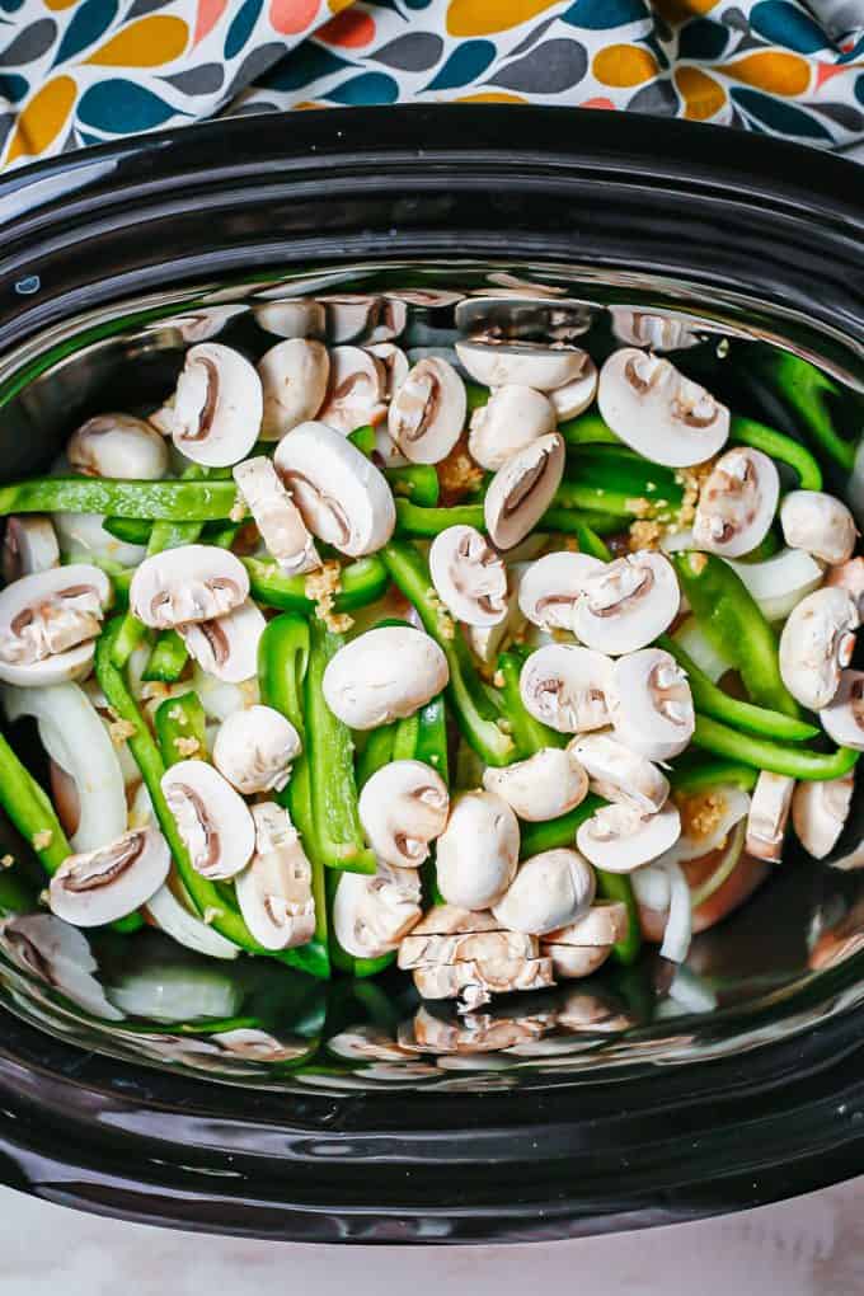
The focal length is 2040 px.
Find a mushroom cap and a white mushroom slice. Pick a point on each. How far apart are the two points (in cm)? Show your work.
Mushroom cap: pixel (336, 489), depth ~ 57.4 cm
White mushroom slice: pixel (276, 883), depth ~ 58.6 cm
Offset across the image ~ 11.4 cm
Depth offset = 58.6 - 57.4 = 1.2 cm
Distance = sqrt(offset across the image**2 + depth offset**2) = sqrt(11.4**2 + 1.2**2) = 11.5 cm
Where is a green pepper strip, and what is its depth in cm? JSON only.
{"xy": [735, 627], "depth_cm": 60.3}
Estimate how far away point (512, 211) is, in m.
0.532
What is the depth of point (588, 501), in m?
0.599
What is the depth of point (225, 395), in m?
0.574
